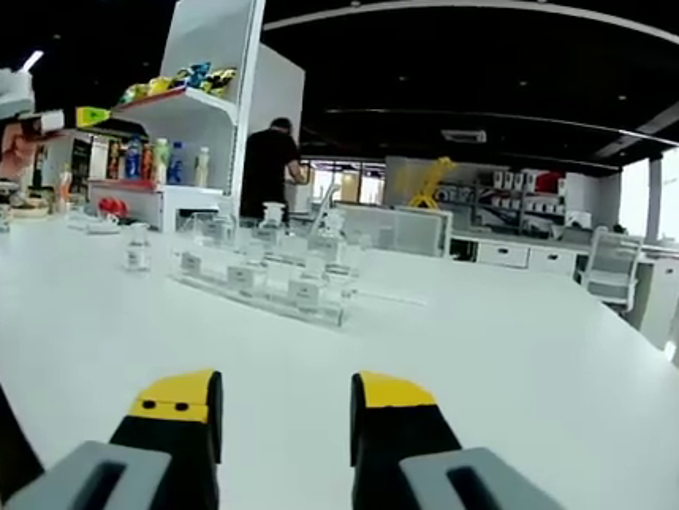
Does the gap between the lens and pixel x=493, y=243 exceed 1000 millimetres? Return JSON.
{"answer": true}
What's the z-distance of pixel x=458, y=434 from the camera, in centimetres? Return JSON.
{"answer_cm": 24}
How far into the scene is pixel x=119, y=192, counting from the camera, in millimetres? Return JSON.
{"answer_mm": 1104}
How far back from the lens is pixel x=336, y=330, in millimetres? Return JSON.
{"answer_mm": 451}
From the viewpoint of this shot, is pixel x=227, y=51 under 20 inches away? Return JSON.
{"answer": false}
